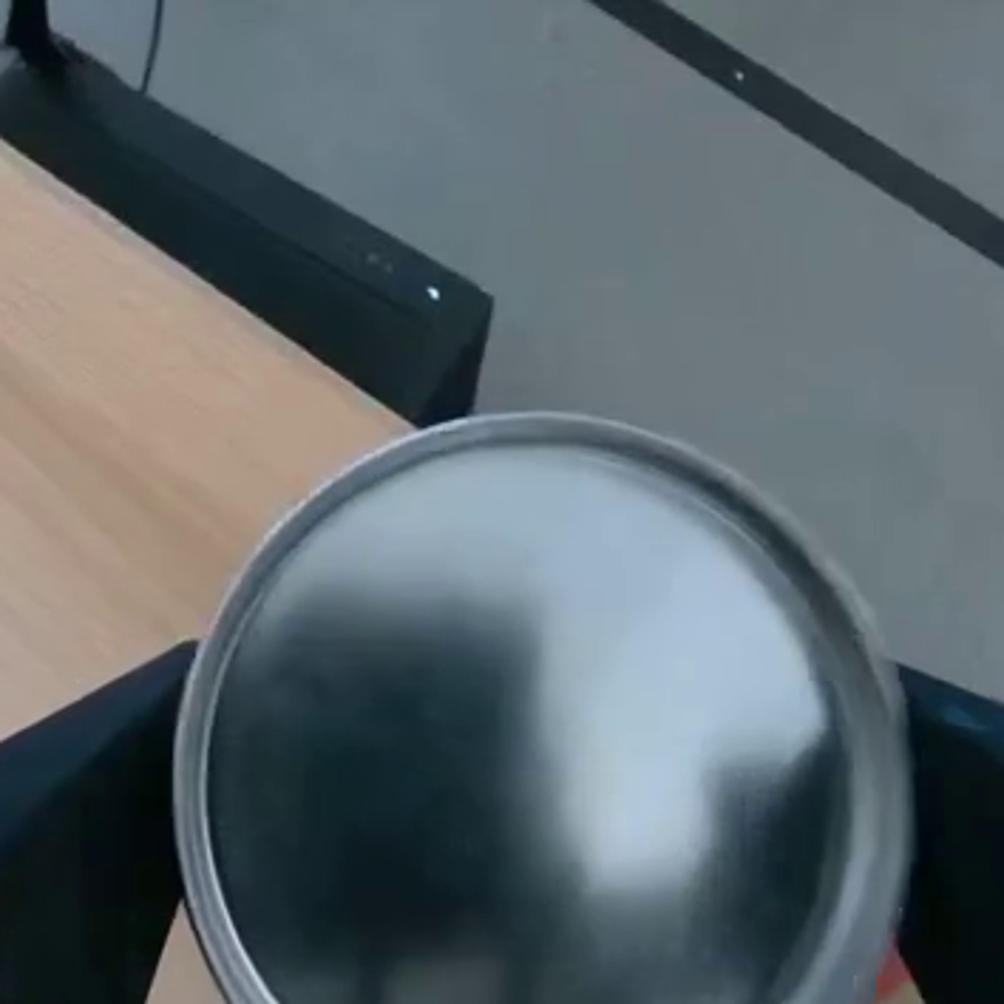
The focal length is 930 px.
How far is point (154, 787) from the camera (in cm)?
8.6
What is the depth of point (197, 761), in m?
0.082
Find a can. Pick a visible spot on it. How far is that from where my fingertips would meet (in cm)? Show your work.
Where the fingertips would meet: pixel (531, 675), depth ≈ 10.9 cm
Can: pixel (543, 784), depth ≈ 8.6 cm
Forward = object depth − fingertip depth = 8.6 − 10.9 = -2.3 cm
Right of the fingertips ≈ -0.1 cm
Down from the fingertips ≈ 0.6 cm
Straight-line distance = √(forward² + right² + down²) = √((-2.3)² + (-0.1)² + 0.6²) = 2.4 cm
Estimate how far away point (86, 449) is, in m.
0.191
